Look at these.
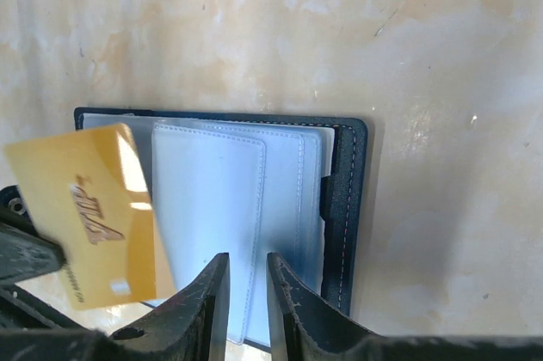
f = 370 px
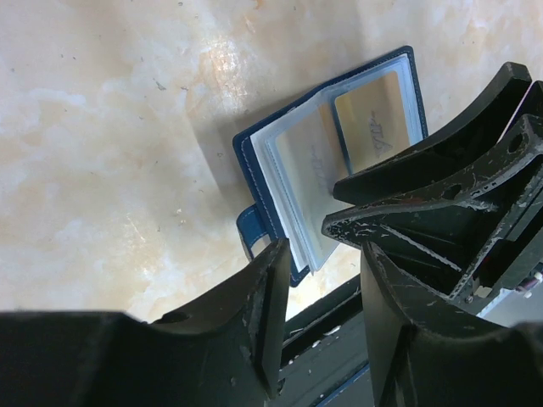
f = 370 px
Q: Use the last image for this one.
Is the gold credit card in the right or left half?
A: right
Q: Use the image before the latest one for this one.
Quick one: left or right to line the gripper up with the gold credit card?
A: left
